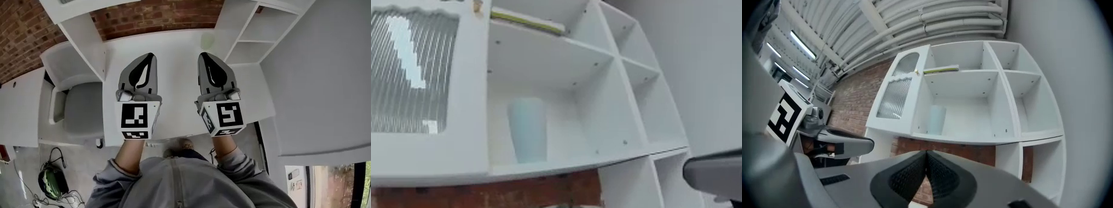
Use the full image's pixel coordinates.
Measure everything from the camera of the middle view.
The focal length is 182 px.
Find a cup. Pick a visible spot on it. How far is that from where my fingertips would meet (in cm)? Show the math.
Where the fingertips would meet: at (583, 203), depth ≈ 11.0 cm
Cup: at (527, 131), depth ≈ 32.5 cm
Forward = object depth - fingertip depth = 32.5 - 11.0 = 21.5 cm
Right of the fingertips ≈ -8.7 cm
Down from the fingertips ≈ -3.3 cm
Total distance = sqrt(forward^2 + right^2 + down^2) = sqrt(21.5^2 + (-8.7)^2 + (-3.3)^2) = 23.4 cm
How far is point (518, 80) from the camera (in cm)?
58.7
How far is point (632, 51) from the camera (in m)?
0.842
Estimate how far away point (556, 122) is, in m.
0.640
